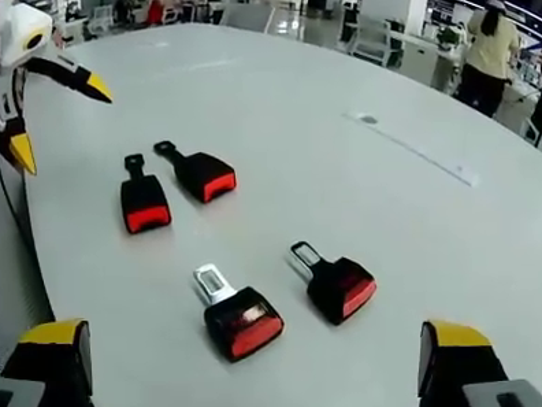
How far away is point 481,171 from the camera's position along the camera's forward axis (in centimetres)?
53.3

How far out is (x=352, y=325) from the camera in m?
0.240

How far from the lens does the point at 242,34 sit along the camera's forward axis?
3.880 feet

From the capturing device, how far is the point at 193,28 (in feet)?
4.301

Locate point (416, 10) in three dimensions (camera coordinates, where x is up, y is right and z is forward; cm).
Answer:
(323.6, 256.4, 366.3)

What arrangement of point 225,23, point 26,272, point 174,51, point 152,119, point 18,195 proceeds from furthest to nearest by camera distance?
point 225,23, point 174,51, point 152,119, point 18,195, point 26,272

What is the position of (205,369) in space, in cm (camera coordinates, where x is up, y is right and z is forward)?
(-12.8, -4.7, 19.3)

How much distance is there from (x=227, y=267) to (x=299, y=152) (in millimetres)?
246

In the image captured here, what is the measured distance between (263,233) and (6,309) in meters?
0.281

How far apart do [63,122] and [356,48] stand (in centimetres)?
423.6

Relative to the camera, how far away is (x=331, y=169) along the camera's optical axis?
434mm

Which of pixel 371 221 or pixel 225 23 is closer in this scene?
pixel 371 221

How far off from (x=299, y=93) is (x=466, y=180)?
16.49 inches

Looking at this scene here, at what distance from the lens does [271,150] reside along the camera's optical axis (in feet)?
1.469

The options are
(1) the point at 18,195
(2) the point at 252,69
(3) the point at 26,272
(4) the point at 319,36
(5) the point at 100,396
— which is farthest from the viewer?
(4) the point at 319,36

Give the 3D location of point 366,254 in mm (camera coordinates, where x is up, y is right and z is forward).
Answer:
(-56, 107, 310)

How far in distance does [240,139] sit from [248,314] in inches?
12.28

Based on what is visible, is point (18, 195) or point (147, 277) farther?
point (18, 195)

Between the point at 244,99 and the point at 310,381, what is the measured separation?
0.526m

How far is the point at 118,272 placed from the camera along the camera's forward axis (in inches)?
9.72

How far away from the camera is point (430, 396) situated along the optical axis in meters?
0.067

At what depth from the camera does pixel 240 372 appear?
19.6 centimetres

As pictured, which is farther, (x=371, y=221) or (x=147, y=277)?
(x=371, y=221)
